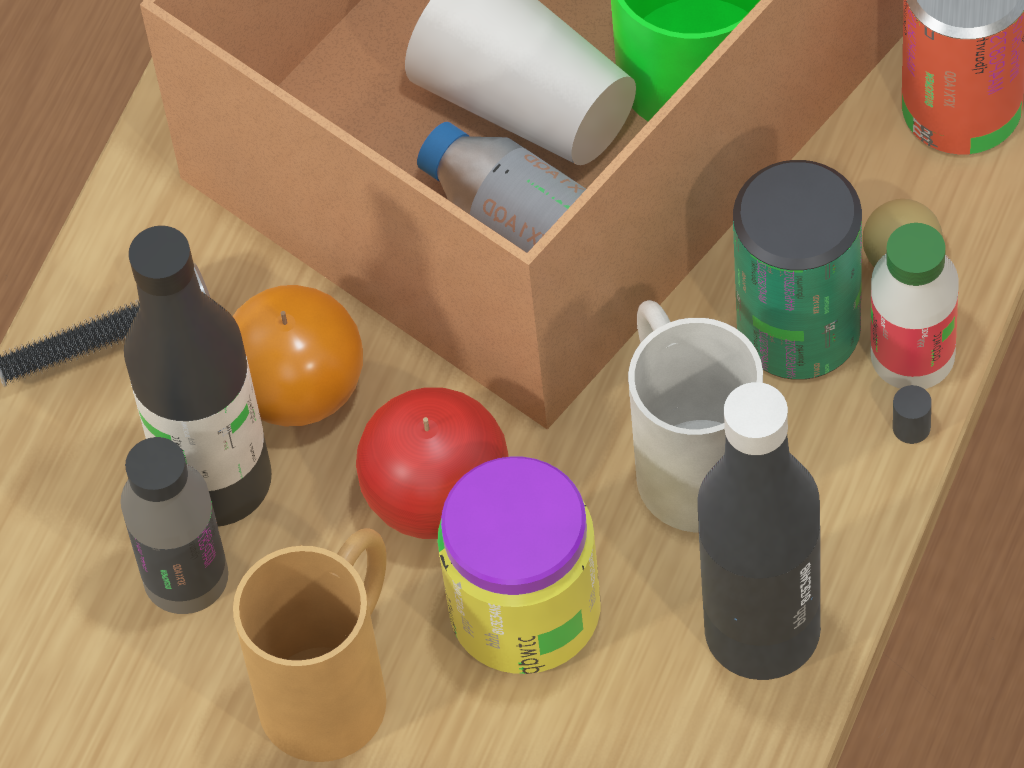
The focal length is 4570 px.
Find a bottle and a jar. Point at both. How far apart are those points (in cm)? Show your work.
Bottle: at (914, 309), depth: about 234.7 cm
Jar: at (519, 565), depth: about 226.5 cm
Offset across the image: about 24.0 cm
Depth offset = 234.7 - 226.5 = 8.2 cm
Distance = sqrt(offset across the image^2 + depth offset^2) = sqrt(24.0^2 + 8.2^2) = 25.4 cm
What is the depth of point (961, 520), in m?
3.273
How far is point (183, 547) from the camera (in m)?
2.316
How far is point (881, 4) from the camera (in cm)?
247.2
